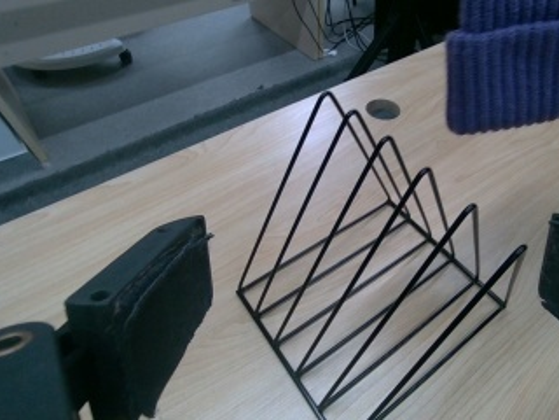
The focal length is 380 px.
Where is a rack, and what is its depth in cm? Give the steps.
Location: (367, 303)
Opposite edges: (269, 209), (453, 356)
Apparent size = sqrt((453 - 269)^2 + (356 - 209)^2) = 236 px
Physical size: about 23.0 cm
Distance from the camera = focal length * physical size / apparent size = 380 * 23.0 / 236 = 37.0 cm
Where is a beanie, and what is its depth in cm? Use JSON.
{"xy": [552, 58], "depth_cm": 19.3}
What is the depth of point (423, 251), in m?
0.386
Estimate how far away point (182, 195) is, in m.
0.421
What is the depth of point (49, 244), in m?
0.373
